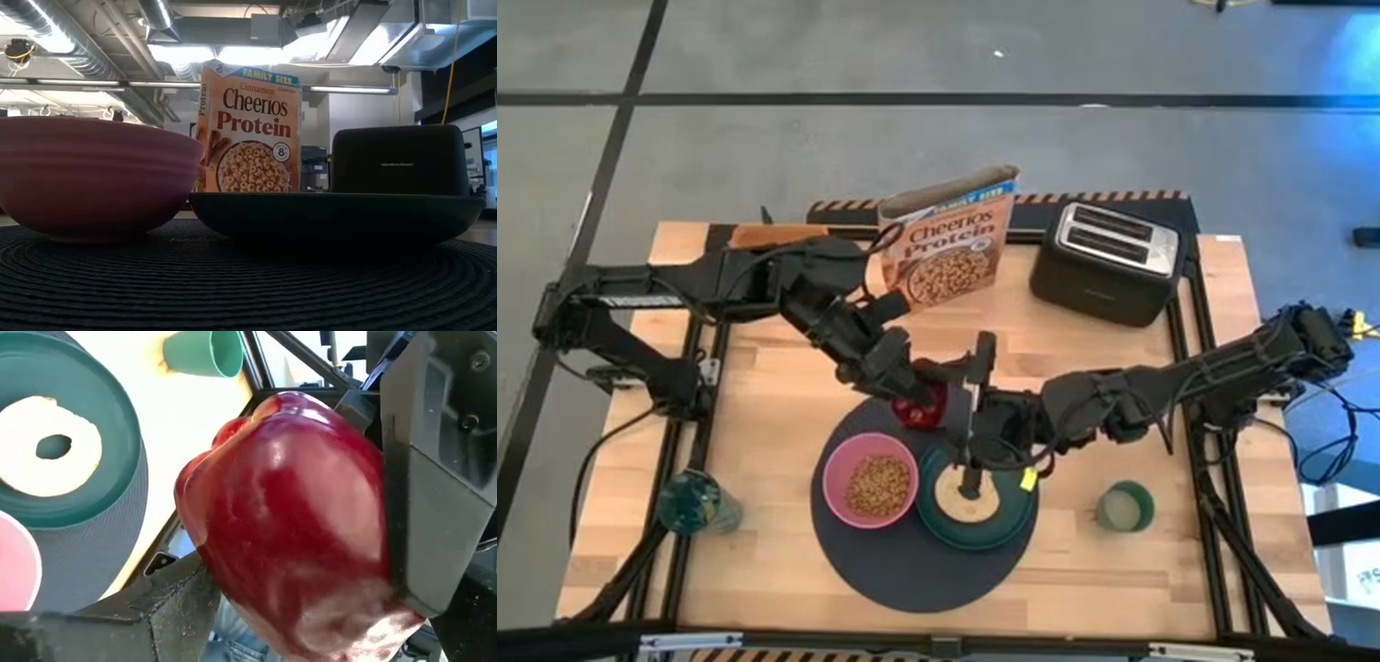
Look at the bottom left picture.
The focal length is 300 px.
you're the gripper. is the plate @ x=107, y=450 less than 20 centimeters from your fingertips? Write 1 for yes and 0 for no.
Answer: 0
